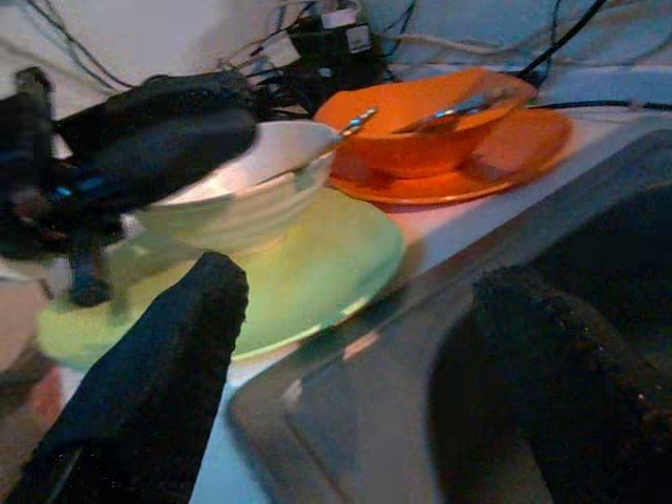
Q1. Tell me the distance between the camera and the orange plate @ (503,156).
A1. approximately 355mm

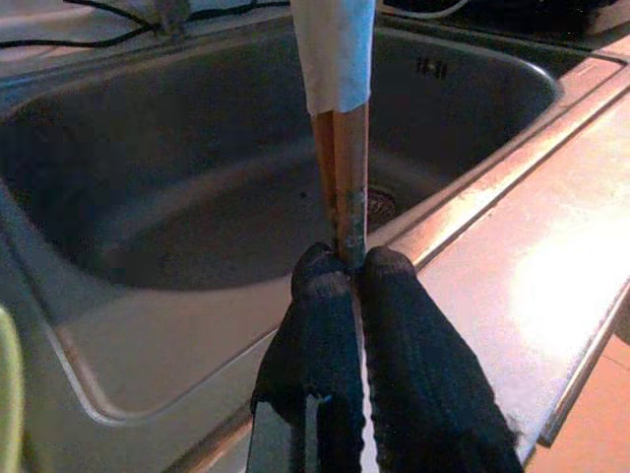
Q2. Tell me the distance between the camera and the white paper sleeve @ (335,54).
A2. approximately 68mm

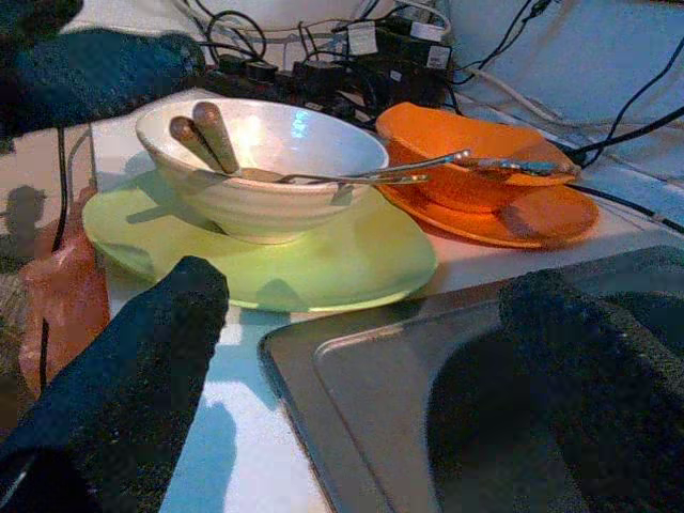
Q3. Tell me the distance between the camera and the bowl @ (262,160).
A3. approximately 329mm

